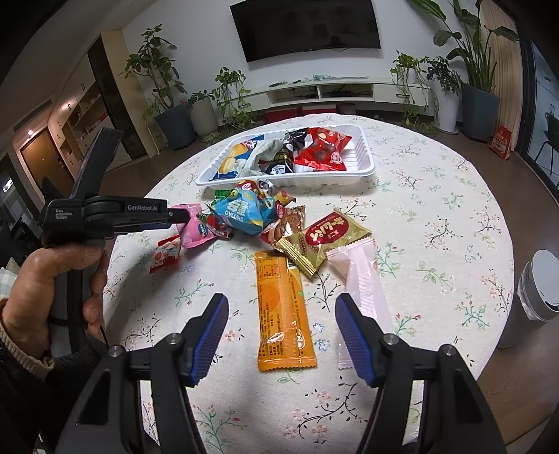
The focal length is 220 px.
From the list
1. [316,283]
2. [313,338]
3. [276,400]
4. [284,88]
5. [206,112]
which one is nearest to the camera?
[276,400]

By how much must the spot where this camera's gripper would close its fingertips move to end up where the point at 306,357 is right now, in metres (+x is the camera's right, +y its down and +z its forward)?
(0.019, 0.049, 0.014)

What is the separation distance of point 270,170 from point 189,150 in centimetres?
230.8

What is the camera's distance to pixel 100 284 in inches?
5.86

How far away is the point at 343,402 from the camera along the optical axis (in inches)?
4.60

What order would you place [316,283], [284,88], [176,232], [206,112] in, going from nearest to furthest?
[316,283]
[176,232]
[284,88]
[206,112]

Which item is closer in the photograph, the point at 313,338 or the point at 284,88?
the point at 313,338

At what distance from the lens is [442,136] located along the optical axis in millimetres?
1320

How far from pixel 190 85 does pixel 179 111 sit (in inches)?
14.67

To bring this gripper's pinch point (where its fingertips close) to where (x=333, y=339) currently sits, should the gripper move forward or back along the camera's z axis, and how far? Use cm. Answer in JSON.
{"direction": "forward", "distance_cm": 2.5}

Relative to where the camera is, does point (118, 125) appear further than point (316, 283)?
Yes

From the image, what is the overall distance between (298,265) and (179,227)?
154mm

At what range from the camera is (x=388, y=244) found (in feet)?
0.68

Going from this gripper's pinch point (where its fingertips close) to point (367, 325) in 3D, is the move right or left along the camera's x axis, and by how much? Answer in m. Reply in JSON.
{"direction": "right", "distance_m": 0.036}

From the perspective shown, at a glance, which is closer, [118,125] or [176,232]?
[176,232]

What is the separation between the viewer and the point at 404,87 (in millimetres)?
1234

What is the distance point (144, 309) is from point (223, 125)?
2544 mm

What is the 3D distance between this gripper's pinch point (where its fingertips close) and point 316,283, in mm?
75

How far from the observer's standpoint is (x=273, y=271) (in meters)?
0.20

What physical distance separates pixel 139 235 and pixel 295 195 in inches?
10.84

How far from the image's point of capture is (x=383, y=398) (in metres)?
0.05

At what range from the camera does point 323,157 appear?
0.28m

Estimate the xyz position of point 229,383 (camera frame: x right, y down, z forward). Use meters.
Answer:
(-0.041, 0.112, 0.140)

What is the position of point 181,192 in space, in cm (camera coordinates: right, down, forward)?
(-19.5, -9.9, 38.1)

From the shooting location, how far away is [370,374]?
0.198 ft

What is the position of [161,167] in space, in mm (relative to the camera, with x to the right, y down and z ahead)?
(-1352, -862, 2060)

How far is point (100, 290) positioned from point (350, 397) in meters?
0.23
